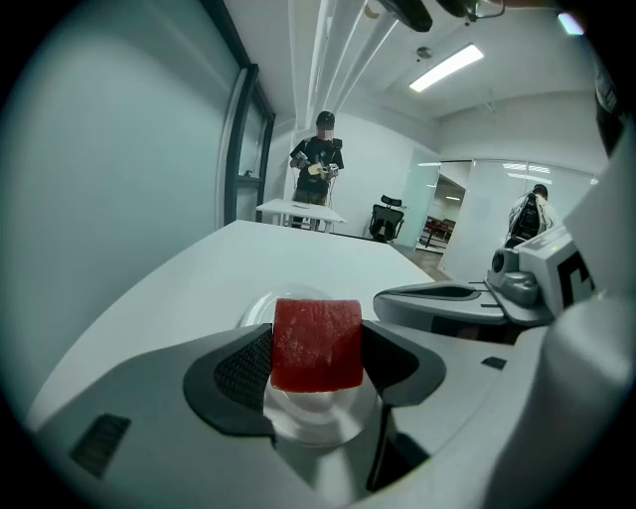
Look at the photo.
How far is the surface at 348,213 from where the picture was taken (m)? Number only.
3.07

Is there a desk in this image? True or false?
true

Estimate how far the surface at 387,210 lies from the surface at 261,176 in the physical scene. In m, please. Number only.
1.98

